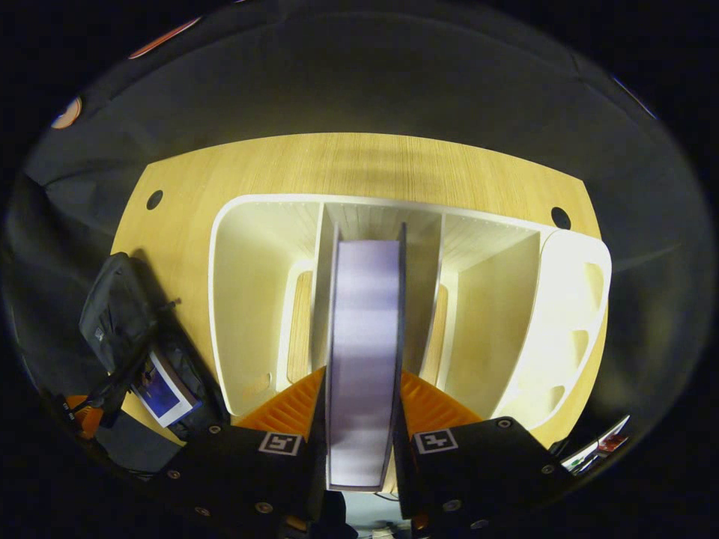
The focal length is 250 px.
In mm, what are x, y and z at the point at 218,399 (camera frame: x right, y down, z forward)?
(-230, 240, 292)

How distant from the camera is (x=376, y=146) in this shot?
34.6 centimetres

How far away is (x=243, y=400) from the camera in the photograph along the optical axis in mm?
204

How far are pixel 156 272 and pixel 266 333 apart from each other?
0.299 meters

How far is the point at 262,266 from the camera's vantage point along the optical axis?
0.245m

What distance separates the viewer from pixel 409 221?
0.529 feet

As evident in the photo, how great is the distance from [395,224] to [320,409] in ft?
0.464

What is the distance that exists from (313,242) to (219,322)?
0.128 meters

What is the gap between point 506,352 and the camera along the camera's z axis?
163 millimetres

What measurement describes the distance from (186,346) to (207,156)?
0.428m

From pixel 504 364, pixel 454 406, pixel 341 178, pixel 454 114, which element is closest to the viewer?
pixel 454 406

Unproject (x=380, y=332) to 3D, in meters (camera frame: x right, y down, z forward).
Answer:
(0.011, 0.036, 0.120)

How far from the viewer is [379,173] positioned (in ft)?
1.116

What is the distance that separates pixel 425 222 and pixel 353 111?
0.249 meters

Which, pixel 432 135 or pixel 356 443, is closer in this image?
pixel 356 443

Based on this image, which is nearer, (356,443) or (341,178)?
(356,443)

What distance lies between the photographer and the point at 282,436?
6.4 centimetres

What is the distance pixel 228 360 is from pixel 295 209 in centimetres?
16.3

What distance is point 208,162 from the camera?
38.3 centimetres

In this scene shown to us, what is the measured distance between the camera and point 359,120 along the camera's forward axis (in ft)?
0.994

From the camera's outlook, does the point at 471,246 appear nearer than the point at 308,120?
Yes

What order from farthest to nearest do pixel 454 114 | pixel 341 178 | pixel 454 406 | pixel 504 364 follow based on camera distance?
pixel 341 178, pixel 454 114, pixel 504 364, pixel 454 406

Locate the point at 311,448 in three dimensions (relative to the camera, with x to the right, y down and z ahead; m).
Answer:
(-0.017, 0.075, 0.065)
